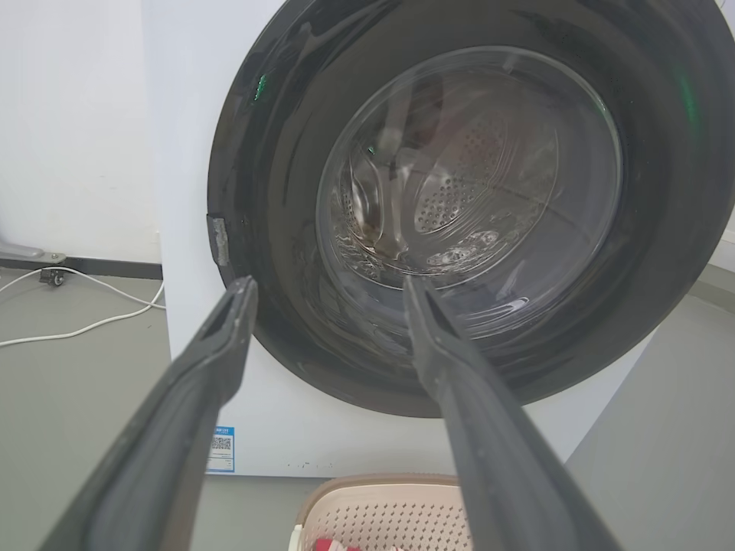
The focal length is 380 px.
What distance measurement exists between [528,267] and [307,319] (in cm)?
27.5

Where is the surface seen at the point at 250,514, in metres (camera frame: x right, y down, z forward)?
(-0.178, 0.366, 0.563)

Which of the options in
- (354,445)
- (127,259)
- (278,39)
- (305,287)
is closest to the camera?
(278,39)

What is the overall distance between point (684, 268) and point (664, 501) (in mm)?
537

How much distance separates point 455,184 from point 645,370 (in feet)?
3.00

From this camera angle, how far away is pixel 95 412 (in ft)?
2.16

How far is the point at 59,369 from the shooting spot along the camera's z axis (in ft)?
2.39

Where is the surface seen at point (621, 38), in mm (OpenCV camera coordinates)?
(209, -195, 307)

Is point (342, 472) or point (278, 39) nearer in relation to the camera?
point (278, 39)

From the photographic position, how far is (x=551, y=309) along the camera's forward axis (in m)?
0.45

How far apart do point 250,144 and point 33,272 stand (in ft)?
3.52

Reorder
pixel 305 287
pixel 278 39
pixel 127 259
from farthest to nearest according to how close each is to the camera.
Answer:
pixel 127 259 > pixel 305 287 > pixel 278 39

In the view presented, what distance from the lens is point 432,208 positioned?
446 millimetres

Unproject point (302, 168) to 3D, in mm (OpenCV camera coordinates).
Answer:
(-60, -100, 343)

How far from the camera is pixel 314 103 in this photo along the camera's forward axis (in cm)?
31.2

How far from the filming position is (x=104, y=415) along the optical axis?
65.9 cm

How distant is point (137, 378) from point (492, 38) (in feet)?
2.74

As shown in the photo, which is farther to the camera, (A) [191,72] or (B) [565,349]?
(B) [565,349]

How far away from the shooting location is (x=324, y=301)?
0.41 meters

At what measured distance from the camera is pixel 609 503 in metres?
0.67

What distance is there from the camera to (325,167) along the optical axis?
0.36 metres

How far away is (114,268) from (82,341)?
0.940ft

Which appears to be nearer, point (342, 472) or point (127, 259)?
point (342, 472)
